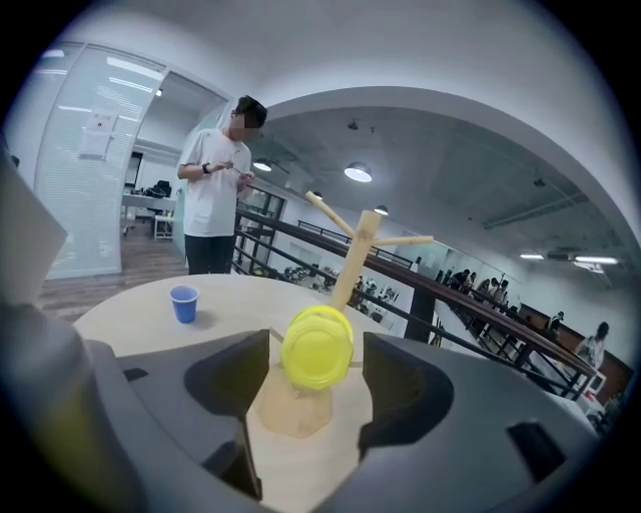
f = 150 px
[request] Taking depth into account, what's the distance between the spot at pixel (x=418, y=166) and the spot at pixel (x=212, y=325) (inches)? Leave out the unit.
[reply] 181.0
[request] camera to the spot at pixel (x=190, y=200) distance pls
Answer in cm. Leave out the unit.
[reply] 81.0
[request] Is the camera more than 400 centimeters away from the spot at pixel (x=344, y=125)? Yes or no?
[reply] no
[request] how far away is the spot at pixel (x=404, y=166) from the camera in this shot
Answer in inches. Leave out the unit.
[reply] 129.5
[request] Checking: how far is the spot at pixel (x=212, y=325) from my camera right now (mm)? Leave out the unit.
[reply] 328
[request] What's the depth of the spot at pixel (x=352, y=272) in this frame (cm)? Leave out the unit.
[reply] 16.5
